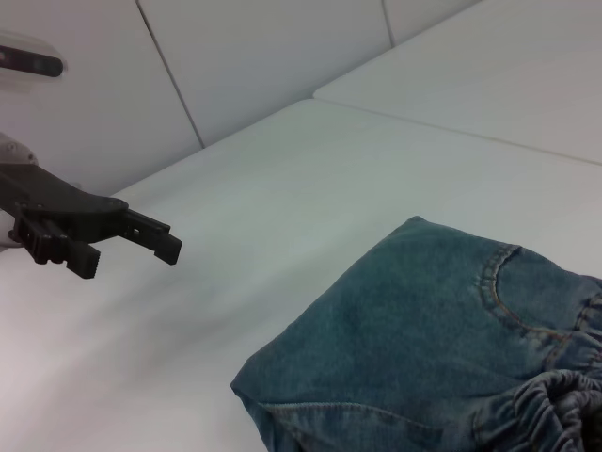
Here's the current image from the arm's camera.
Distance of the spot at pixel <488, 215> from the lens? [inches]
20.3 in

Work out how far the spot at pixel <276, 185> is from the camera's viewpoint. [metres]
0.722 m

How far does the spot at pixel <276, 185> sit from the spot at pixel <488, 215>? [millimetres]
293 mm

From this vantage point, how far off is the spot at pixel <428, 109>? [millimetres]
765 mm

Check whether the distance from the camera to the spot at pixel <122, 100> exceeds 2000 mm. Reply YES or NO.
NO

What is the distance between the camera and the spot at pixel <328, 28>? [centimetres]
94.5 cm

